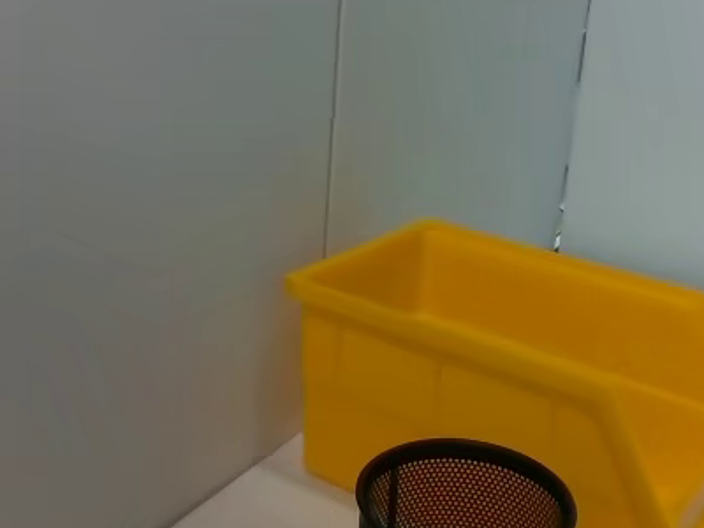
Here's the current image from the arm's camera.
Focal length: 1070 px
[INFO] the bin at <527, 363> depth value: 49 cm
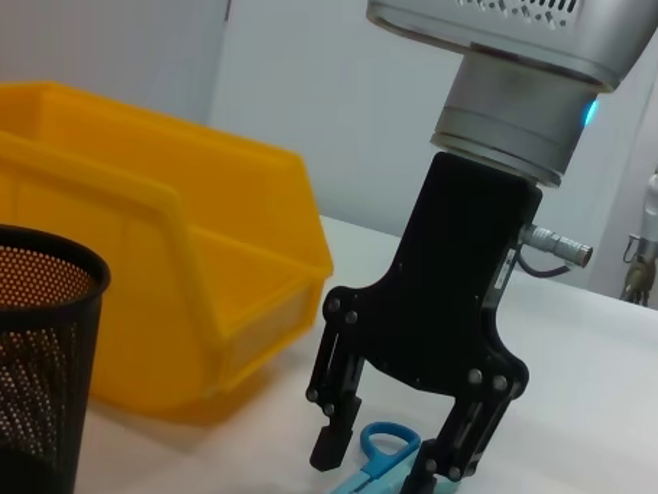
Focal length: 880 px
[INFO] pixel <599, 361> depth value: 64 cm
